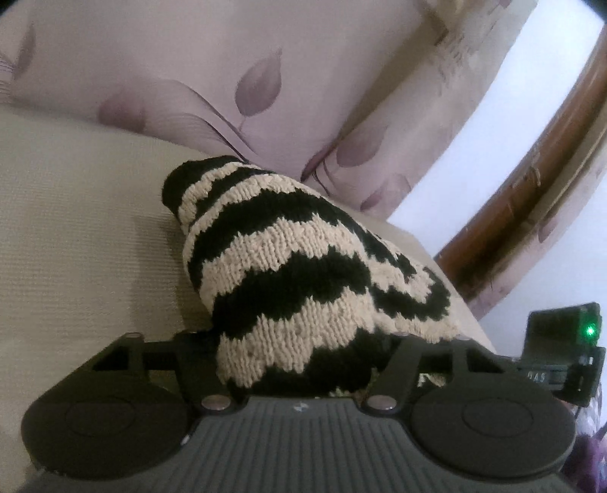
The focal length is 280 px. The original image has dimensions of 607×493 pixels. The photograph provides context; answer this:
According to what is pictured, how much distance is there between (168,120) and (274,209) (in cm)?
24.5

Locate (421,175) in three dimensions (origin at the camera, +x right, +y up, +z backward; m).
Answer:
(0.253, 0.151, -0.516)

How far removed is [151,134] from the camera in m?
0.269

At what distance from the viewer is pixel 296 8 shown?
220 millimetres

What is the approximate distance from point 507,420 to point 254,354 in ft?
0.248

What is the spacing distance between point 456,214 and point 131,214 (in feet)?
2.638

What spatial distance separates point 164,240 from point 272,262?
0.123 meters

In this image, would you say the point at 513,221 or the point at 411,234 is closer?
the point at 411,234

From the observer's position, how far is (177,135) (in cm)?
28.8

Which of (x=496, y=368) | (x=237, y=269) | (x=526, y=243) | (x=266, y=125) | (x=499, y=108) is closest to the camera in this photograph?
(x=496, y=368)

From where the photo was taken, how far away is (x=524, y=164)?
0.662 m

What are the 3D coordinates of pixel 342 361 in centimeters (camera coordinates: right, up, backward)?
(1.5, -3.6, -8.5)

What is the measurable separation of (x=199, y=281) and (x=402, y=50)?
1.258 feet

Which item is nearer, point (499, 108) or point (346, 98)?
point (346, 98)

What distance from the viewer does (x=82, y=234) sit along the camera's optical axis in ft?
0.466

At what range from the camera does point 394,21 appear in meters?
0.256

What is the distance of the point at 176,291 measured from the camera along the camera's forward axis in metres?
0.163

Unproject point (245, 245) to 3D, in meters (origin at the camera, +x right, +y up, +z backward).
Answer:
(-0.018, 0.001, -0.100)

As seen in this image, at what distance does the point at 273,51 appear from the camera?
25.8 cm

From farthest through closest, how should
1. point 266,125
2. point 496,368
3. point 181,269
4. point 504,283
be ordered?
point 504,283
point 266,125
point 181,269
point 496,368

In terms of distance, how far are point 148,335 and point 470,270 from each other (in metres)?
1.373

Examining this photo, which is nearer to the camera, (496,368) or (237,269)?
(496,368)

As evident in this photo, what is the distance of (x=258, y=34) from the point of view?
0.768ft
